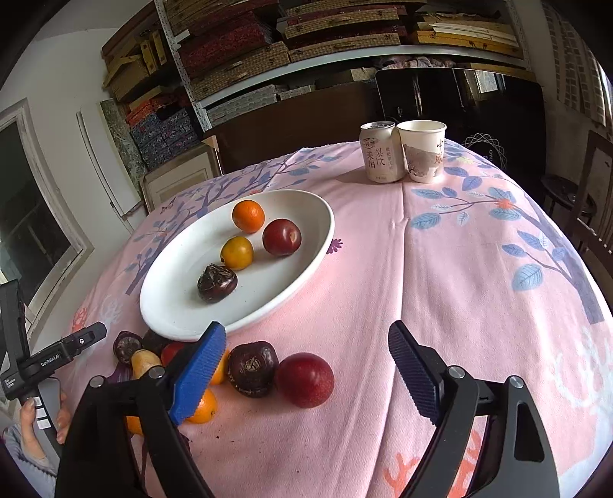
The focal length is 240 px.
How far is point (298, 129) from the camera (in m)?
1.018
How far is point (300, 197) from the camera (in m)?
0.312
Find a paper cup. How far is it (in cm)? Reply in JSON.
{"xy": [422, 137], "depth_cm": 25.2}
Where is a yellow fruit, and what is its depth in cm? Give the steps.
Pixel: (237, 251)
Opposite edges: (220, 253), (253, 253)
Apparent size = 253 - 220 = 33 px
Real size ~ 3.6 cm
Depth = focal length * real size / apparent size = 240 * 3.6 / 33 = 26.2 cm
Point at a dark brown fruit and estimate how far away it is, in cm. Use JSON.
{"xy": [254, 362], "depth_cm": 16.0}
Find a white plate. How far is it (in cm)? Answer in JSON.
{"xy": [173, 308], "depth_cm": 24.1}
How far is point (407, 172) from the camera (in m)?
0.339
